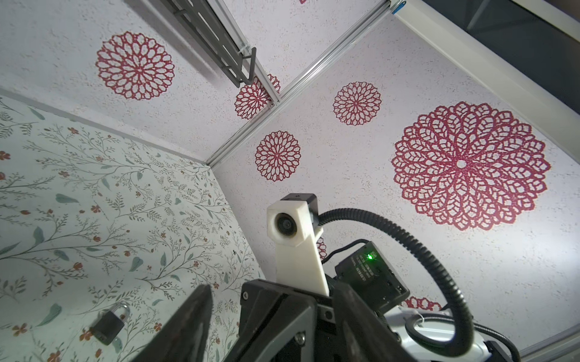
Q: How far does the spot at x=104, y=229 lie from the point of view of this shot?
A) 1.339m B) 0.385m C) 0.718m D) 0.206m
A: B
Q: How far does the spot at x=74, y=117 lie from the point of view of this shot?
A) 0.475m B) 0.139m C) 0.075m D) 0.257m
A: A
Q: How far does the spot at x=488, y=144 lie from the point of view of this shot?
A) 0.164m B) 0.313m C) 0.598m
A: C
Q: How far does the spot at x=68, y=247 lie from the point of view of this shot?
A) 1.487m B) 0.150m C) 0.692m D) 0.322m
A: D
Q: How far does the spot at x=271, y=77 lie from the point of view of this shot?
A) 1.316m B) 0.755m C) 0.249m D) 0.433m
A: B
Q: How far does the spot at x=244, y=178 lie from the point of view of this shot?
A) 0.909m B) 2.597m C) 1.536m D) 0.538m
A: A
